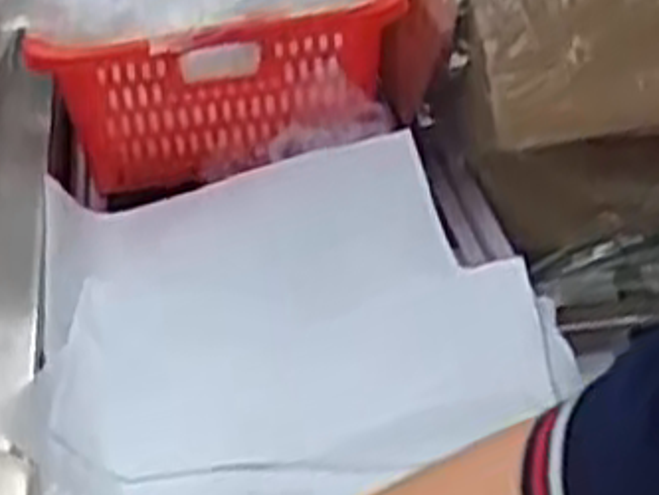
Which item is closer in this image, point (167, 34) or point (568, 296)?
point (167, 34)

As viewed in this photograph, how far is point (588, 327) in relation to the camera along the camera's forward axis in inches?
54.71

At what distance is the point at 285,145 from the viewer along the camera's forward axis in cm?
131.0

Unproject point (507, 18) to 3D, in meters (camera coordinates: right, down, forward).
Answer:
(0.155, -0.201, 1.253)

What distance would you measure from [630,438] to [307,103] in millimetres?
995

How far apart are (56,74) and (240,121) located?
7.22 inches

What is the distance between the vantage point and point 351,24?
1.259m

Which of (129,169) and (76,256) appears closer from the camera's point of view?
(76,256)

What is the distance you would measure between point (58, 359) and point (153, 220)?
0.877 feet

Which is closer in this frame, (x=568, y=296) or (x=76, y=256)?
(x=76, y=256)

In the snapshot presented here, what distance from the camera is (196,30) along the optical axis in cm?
128.7

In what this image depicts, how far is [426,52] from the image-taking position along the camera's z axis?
4.346 ft

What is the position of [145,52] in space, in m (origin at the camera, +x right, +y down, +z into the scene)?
(-0.168, -0.178, 1.265)

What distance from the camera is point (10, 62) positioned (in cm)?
132.5

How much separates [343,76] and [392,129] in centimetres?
7.4

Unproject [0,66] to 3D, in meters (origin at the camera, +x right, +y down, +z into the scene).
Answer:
(-0.317, -0.175, 1.325)

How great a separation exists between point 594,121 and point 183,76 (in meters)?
0.384

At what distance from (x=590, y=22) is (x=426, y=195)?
0.212 m

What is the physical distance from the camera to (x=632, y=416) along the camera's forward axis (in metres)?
0.335

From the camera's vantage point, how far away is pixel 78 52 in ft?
4.105

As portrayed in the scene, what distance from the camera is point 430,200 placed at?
1324mm
